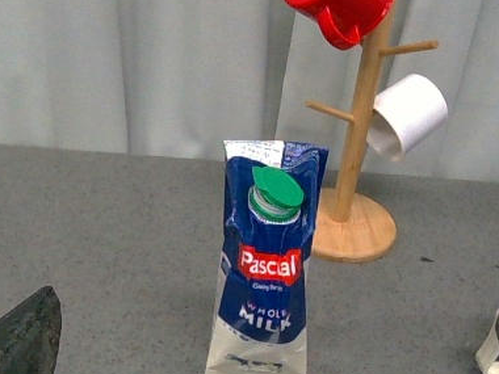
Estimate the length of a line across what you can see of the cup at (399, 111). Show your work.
Actual size ~ 6.2 cm
Edge pixels: (382, 92), (423, 138)
Size in pixels = sqrt((423 - 382)**2 + (138 - 92)**2) = 62 px
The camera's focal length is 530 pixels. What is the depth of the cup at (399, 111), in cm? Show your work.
Distance from the camera = focal length * actual size / size in pixels = 530 * 6.2 / 62 = 53.0 cm
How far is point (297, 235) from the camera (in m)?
0.297
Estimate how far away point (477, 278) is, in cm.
54.7
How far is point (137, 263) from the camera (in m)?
0.539
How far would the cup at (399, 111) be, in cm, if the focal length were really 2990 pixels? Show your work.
Distance from the camera = focal length * actual size / size in pixels = 2990 * 6.2 / 62 = 299.0 cm
